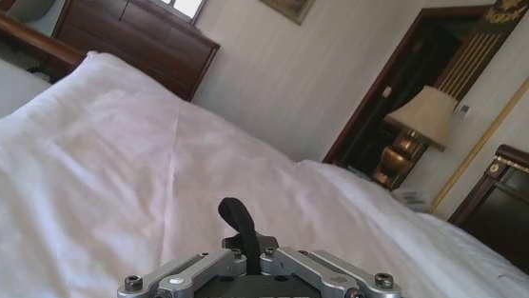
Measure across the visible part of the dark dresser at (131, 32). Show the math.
Physical size ≈ 111.9 cm
Edge pixels: (66, 1), (207, 68)
Size in pixels = √((207 − 66)² + (68 − 1)²) = 156 px
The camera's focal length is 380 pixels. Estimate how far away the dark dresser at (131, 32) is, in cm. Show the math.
Depth = focal length × physical size ÷ size in pixels = 380 × 111.9 ÷ 156 = 272.6 cm
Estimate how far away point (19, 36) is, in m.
1.38
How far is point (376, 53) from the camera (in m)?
3.58
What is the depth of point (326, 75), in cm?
359.4
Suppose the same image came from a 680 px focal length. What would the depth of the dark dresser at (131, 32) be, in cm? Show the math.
Depth = focal length × physical size ÷ size in pixels = 680 × 111.9 ÷ 156 = 487.8 cm
